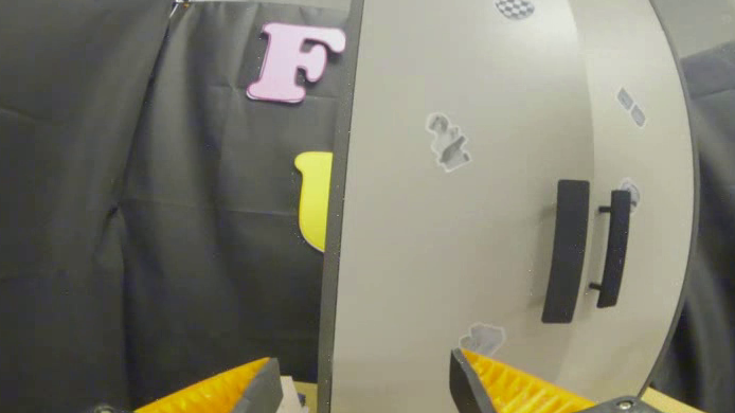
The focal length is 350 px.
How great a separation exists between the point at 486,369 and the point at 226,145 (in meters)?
0.934

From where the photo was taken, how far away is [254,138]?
91.7 centimetres

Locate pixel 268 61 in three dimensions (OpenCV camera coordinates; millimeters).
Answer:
(-321, -532, 975)

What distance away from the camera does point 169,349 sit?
2.347 feet

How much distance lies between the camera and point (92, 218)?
62.8cm

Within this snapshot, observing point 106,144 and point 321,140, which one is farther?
point 321,140

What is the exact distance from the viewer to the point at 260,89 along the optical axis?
0.953 metres

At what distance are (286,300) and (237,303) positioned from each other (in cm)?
13.0

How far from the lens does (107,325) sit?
0.604 m

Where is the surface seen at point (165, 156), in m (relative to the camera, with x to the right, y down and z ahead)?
(-0.572, -0.156, 0.830)

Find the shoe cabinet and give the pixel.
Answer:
(458, 69)

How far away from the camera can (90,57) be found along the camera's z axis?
0.583 metres

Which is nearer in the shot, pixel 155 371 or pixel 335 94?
pixel 155 371

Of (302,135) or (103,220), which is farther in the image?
(302,135)

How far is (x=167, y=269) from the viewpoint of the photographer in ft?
2.519

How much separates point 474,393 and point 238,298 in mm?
827

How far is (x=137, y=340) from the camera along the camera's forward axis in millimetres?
688

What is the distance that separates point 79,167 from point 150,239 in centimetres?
29.3
